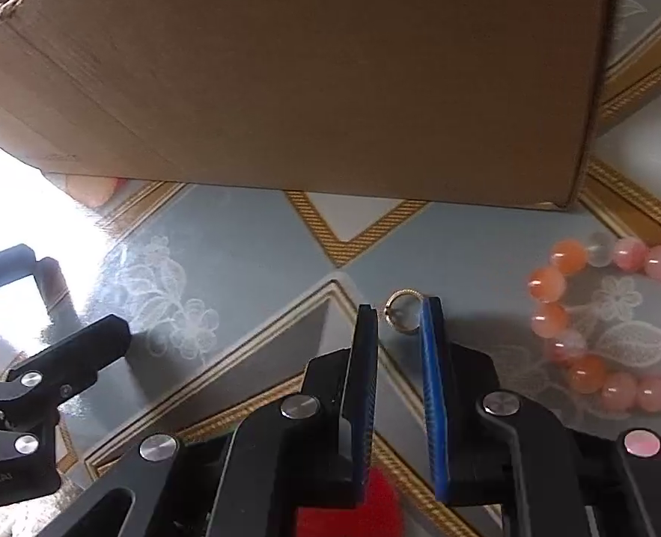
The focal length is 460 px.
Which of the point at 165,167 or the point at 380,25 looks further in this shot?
the point at 165,167

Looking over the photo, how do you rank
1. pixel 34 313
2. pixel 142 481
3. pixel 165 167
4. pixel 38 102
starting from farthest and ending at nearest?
pixel 34 313, pixel 165 167, pixel 38 102, pixel 142 481

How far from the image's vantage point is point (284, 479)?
68 mm

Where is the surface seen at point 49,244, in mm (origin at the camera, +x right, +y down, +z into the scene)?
(-151, -7, 213)

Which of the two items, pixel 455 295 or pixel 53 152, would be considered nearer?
pixel 455 295

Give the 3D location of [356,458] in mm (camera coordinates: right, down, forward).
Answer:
(4, 34, 77)

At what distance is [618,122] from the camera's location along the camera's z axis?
12.1 cm

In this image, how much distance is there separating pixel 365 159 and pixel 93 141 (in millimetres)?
112

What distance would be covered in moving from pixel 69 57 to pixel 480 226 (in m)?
0.128

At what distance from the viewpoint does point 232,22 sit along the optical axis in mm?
77

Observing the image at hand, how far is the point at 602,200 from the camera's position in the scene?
0.118 m

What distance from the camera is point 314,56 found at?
8.3cm

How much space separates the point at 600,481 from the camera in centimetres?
6.3

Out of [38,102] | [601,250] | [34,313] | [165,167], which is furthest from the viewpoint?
[34,313]

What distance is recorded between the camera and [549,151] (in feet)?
0.309

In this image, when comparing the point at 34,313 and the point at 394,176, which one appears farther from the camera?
the point at 34,313

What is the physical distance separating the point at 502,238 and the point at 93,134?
5.80 inches

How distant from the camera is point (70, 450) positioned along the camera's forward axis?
166 mm

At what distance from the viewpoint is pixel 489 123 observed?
0.090m

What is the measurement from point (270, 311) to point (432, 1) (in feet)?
0.362

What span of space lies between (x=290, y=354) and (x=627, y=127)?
131 millimetres

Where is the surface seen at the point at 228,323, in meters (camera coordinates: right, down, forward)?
(-0.035, 0.019, 0.155)

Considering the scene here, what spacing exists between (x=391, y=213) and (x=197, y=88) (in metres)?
0.072
